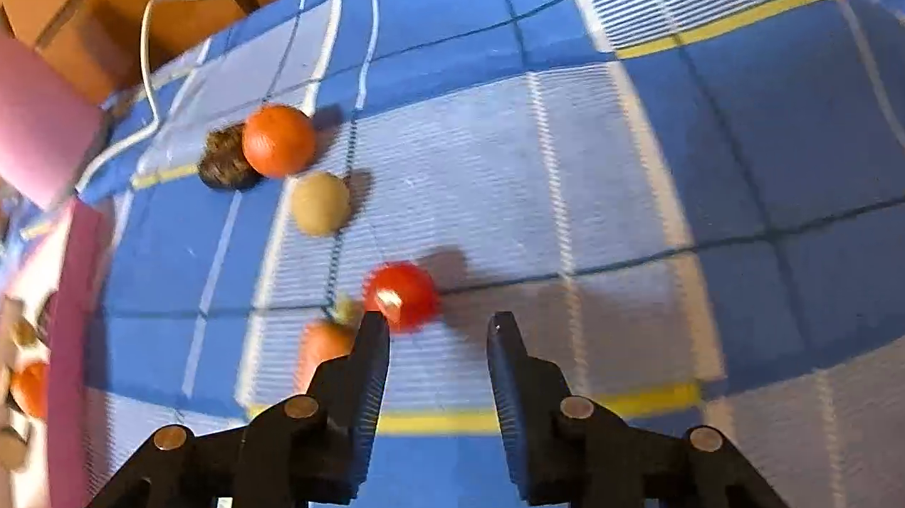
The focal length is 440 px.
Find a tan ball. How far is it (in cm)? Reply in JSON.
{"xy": [320, 203], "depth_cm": 18.3}
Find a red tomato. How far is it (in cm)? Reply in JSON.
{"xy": [402, 296], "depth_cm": 13.8}
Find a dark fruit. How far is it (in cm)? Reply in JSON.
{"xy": [224, 161], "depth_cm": 22.7}
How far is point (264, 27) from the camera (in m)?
0.36
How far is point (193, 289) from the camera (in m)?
0.21
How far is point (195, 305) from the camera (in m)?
0.20
